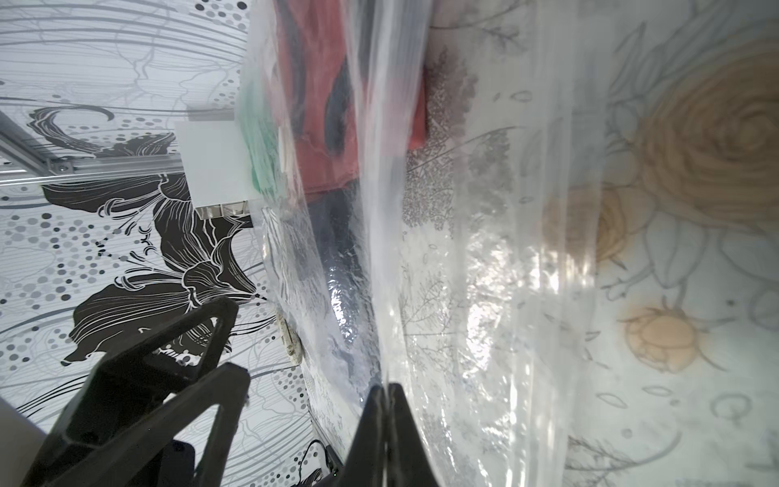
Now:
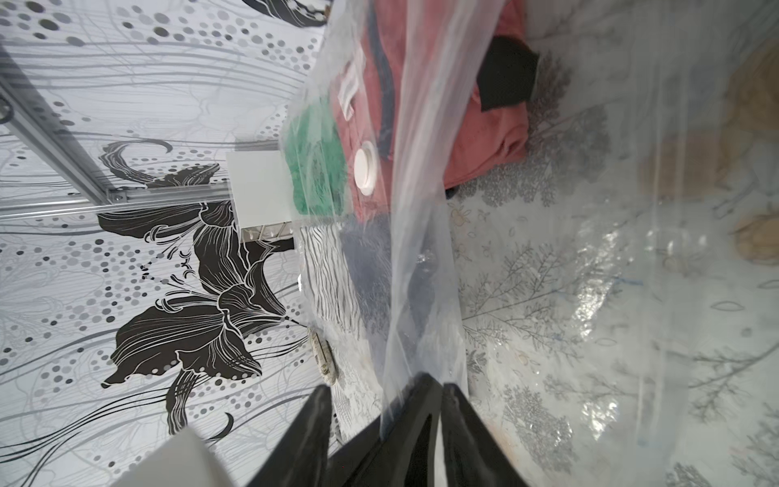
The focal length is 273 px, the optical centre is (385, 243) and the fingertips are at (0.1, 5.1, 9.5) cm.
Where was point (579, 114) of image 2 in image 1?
[483, 137]
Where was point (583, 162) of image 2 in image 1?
[486, 196]
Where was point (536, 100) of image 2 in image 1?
[443, 111]
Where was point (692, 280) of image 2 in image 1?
[582, 361]
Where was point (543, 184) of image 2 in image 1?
[450, 212]
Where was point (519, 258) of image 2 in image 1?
[431, 288]
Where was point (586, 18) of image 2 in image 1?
[492, 9]
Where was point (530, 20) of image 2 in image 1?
[441, 7]
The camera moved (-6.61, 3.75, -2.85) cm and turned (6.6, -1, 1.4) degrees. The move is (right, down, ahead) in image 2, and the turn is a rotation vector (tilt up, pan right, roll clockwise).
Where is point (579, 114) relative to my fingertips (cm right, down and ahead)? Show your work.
Match in image 1: (483, 137)
Lens distortion: small
Corrected for the turn = (483, 137) rotated by (-6.6, 1, -1.4) degrees = (482, 169)
Disparity in x = 482 - 579 = -97 px
Pixels from centre = 482 - 385 = 97 px
Depth = (focal length * move right - pixels from centre * move ahead) / disparity = (273 * (-6.61) - 97 * (-2.85)) / (-97) = (-1804.53 - (-276.45)) / (-97) = -1528.08 / (-97) = 15.8 cm
Right of the camera: about 11.3 cm
Down from the camera: about -6.9 cm
From the fingertips = (right, down, depth) - fingertips = (11.3, -6.9, 15.8) - (0.1, 5.1, 9.5) = (11.2, -12.0, 6.3) cm
Between the fingers? no
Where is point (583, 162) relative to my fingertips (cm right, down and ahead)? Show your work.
Match in image 1: (486, 196)
Lens distortion: small
Corrected for the turn = (486, 196) rotated by (-6.6, 1, -1.4) degrees = (489, 225)
Disparity in x = 489 - 583 = -94 px
Pixels from centre = 489 - 385 = 104 px
Depth = (focal length * move right - pixels from centre * move ahead) / disparity = (273 * (-6.61) - 104 * (-2.85)) / (-94) = (-1804.53 - (-296.4)) / (-94) = -1508.13 / (-94) = 16.0 cm
Right of the camera: about 11.6 cm
Down from the camera: about -4.5 cm
From the fingertips = (right, down, depth) - fingertips = (11.6, -4.5, 16.0) - (0.1, 5.1, 9.5) = (11.5, -9.6, 6.5) cm
Between the fingers? no
